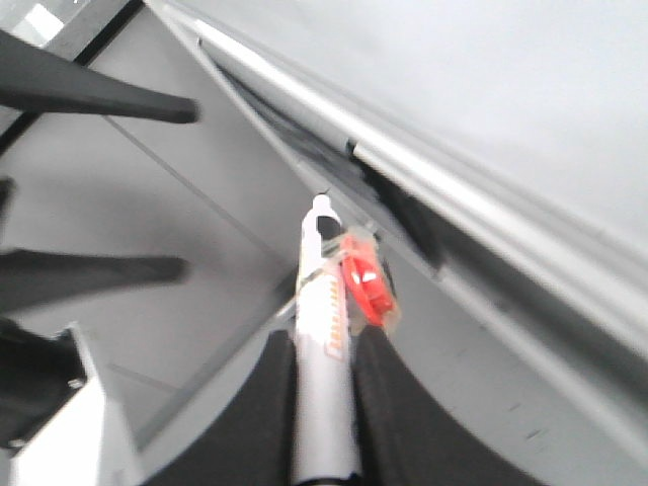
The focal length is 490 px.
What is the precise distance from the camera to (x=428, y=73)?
218 mm

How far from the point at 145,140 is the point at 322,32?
0.703m

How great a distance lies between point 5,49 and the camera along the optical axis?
0.499 ft

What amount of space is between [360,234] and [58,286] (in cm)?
10.1

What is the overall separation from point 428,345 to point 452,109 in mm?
968

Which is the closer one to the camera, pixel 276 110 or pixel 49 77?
pixel 49 77

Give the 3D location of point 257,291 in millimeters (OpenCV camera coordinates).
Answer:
(-179, 149, 1261)

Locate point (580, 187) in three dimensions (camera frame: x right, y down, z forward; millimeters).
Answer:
(99, -17, 195)

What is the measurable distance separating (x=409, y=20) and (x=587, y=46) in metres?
0.078

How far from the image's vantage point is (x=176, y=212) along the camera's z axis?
101.5 cm

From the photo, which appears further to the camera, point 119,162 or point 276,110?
point 119,162

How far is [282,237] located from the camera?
3.936 ft

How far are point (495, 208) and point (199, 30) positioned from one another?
0.502 meters

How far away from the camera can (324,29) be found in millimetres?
274

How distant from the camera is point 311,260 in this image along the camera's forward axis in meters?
0.154

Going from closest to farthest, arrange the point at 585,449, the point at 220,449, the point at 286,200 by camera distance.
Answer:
the point at 220,449
the point at 585,449
the point at 286,200

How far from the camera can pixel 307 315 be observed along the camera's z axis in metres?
0.121

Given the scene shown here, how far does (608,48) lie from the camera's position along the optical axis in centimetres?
12.9

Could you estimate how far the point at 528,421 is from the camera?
0.950 metres

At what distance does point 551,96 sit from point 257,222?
0.997 metres

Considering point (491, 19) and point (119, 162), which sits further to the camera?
point (119, 162)

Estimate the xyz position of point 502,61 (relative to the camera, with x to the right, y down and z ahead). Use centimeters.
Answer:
(5.9, -5.8, 16.9)

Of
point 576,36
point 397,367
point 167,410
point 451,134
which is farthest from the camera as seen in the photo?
point 167,410
